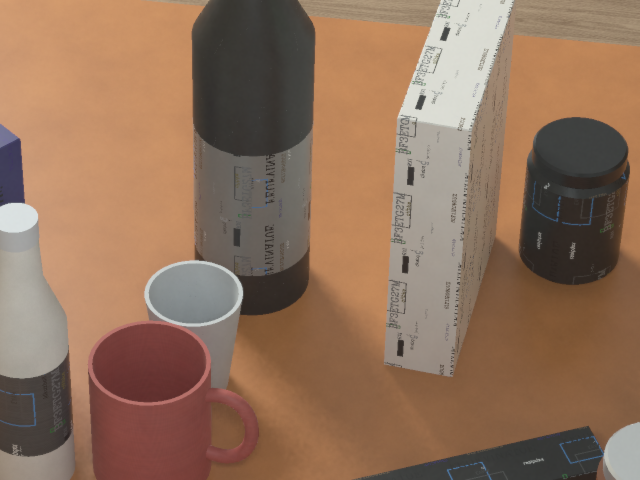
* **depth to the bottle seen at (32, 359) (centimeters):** 171
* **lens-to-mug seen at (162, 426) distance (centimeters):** 174
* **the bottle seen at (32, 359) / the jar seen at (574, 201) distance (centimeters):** 45
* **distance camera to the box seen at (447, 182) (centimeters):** 178
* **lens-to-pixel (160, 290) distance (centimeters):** 185
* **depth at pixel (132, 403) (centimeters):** 173
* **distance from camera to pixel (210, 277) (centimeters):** 186
